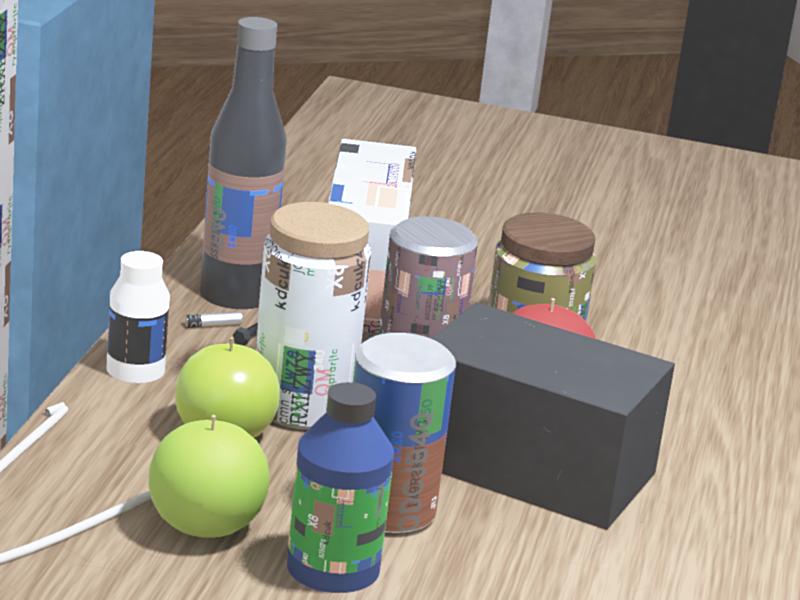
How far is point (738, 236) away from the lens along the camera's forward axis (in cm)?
193.5

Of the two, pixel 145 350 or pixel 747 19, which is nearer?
pixel 145 350

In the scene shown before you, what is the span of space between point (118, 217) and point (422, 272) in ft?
5.022

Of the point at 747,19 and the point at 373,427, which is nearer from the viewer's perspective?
the point at 373,427

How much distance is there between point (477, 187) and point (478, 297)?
24.5 cm

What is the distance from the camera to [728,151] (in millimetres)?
2136

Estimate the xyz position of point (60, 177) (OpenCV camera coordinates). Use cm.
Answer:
(-44.3, -16.0, 273.6)

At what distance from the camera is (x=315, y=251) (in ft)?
4.779

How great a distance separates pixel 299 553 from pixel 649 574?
0.238 metres

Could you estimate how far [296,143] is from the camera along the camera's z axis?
203.1 centimetres

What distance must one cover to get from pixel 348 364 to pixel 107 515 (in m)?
0.223

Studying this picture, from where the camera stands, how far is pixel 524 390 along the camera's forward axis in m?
1.427

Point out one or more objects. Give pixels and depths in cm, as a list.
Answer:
- can [410, 419]: 136.1 cm
- box [552, 414]: 142.4 cm

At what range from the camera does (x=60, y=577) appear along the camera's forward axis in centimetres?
131.6

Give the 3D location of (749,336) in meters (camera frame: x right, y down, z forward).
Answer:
(0.290, 0.030, 1.742)

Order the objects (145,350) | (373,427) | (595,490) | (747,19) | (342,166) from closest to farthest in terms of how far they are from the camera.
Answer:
(373,427) → (595,490) → (145,350) → (342,166) → (747,19)

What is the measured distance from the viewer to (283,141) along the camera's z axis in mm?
1647

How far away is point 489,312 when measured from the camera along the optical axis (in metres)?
1.519
